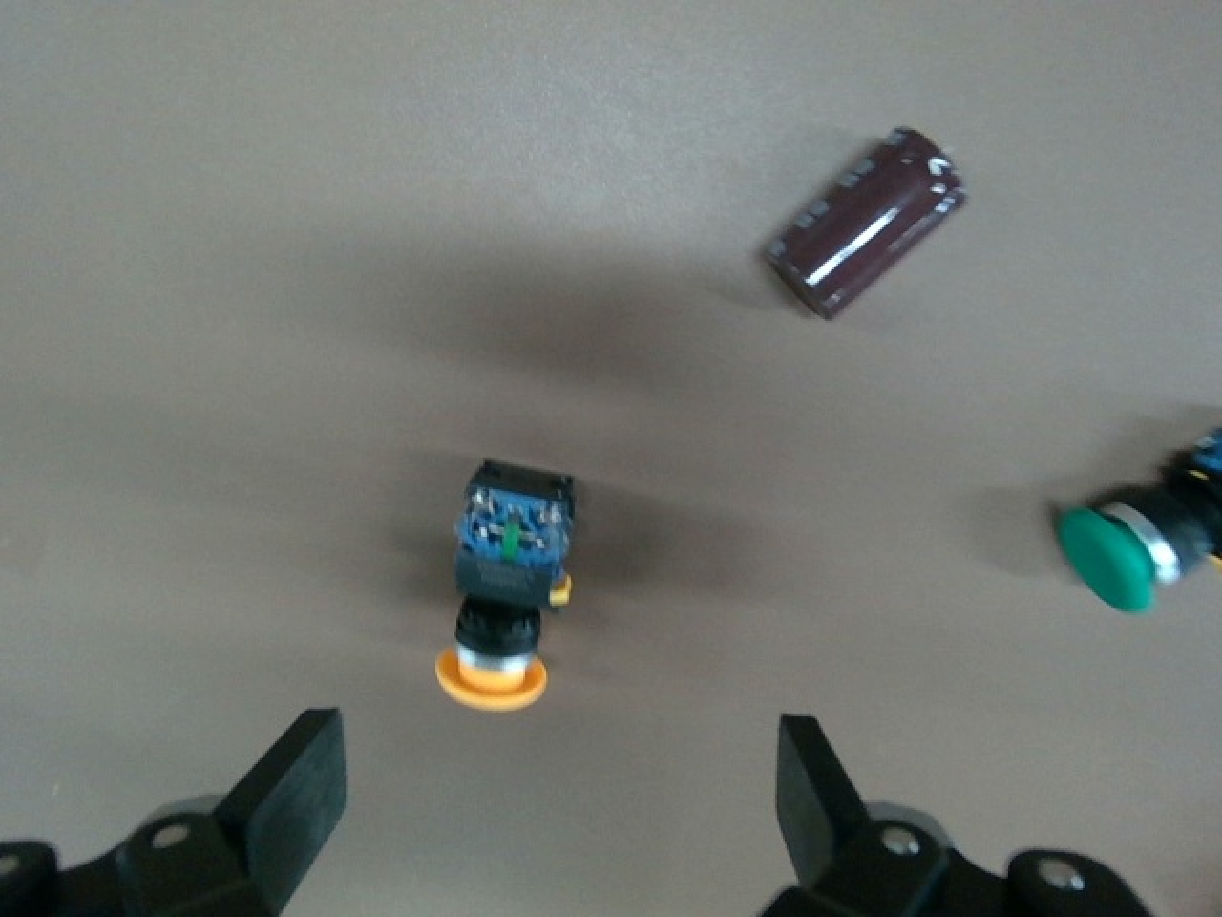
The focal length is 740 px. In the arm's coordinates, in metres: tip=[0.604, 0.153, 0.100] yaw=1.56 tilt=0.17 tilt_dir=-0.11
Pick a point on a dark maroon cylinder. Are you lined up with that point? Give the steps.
Dark maroon cylinder: at (871, 218)
Going straight down, the gripper lands at: (587, 543)
Offset right in the picture ~ 0.084 m
Offset up in the picture ~ 0.110 m
Picture right, in the arm's axes = (cos(yaw), sin(yaw)) = (cos(1.56), sin(1.56)) = (0.011, 1.000)
Picture up, in the arm's axes = (-sin(yaw), cos(yaw)) = (-1.000, 0.011)
Move = offset right * picture right + offset up * picture up = 0.084 * (0.011, 1.000) + 0.110 * (-1.000, 0.011) = (-0.109, 0.085) m
Target = tip + move = (0.604, 0.153) + (-0.109, 0.085) = (0.495, 0.238) m
Length of the move = sqrt((-0.109)**2 + 0.085**2) = 0.138 m
Lined up (within 0.02 m)? 0.138 >= 0.02, so no
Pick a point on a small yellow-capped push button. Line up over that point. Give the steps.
Small yellow-capped push button: at (506, 577)
Going straight down, the gripper lands at: (587, 543)
Offset right in the picture ~ -0.025 m
Offset up in the picture ~ 0.000 m
Picture right, in the arm's axes = (cos(yaw), sin(yaw)) = (cos(1.56), sin(1.56)) = (0.011, 1.000)
Picture up, in the arm's axes = (-sin(yaw), cos(yaw)) = (-1.000, 0.011)
Move = offset right * picture right + offset up * picture up = -0.025 * (0.011, 1.000) + 0.000 * (-1.000, 0.011) = (0.000, -0.025) m
Target = tip + move = (0.604, 0.153) + (0.000, -0.025) = (0.604, 0.128) m
Length of the move = sqrt(0.000**2 + (-0.025)**2) = 0.025 m
Lined up before moving (within 0.02 m)? 0.025 >= 0.02, so no
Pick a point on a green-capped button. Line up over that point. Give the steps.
Green-capped button: at (1127, 545)
Going straight down, the gripper lands at: (587, 543)
Offset right in the picture ~ 0.177 m
Offset up in the picture ~ 0.009 m
Picture right, in the arm's axes = (cos(yaw), sin(yaw)) = (cos(1.56), sin(1.56)) = (0.011, 1.000)
Picture up, in the arm's axes = (-sin(yaw), cos(yaw)) = (-1.000, 0.011)
Move = offset right * picture right + offset up * picture up = 0.177 * (0.011, 1.000) + 0.009 * (-1.000, 0.011) = (-0.007, 0.177) m
Target = tip + move = (0.604, 0.153) + (-0.007, 0.177) = (0.597, 0.330) m
Length of the move = sqrt((-0.007)**2 + 0.177**2) = 0.177 m
Lined up before moving (within 0.02 m)? 0.177 >= 0.02, so no
